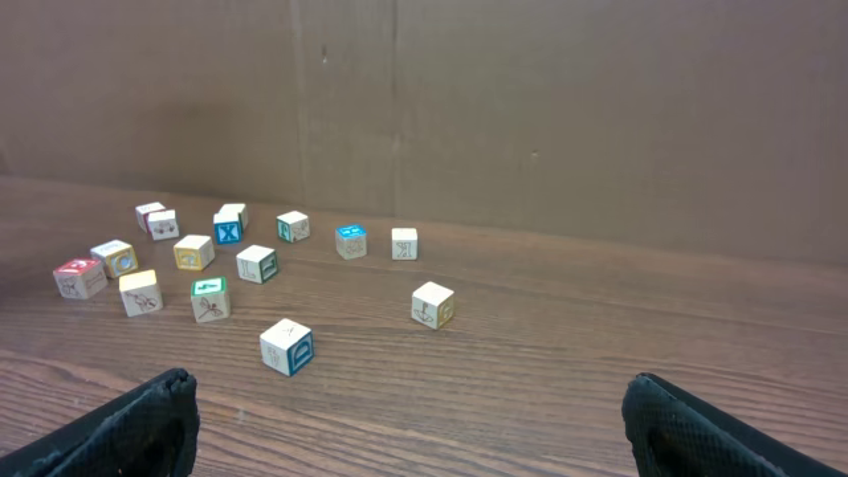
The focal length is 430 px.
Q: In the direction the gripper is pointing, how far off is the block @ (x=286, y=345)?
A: 20.1 cm.
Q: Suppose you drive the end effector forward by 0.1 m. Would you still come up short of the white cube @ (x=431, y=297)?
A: Yes.
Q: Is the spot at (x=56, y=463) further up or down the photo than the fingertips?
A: Down.
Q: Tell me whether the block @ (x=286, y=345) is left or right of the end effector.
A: Left.
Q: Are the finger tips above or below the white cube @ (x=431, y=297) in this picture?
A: Below.
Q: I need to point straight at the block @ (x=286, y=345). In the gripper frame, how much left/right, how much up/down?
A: 10.7 cm left, then 14.8 cm down.
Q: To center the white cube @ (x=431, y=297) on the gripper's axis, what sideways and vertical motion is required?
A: 0.9 cm right, then 15.0 cm down.
